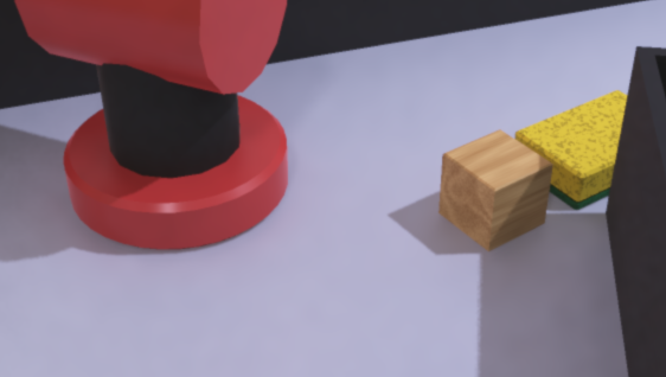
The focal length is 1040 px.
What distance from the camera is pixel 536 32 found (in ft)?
2.807

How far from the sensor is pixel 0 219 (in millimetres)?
658

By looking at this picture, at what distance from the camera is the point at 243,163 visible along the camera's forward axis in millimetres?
645

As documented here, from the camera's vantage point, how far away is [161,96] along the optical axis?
0.598 m

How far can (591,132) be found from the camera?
2.240 ft

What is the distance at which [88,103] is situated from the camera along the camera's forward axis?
30.25 inches

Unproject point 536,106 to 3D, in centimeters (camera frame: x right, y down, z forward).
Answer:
(15.0, -6.1, 76.3)

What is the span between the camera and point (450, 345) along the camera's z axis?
56.4cm

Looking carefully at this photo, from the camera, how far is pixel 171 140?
2.023ft

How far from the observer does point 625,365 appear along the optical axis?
0.550 m
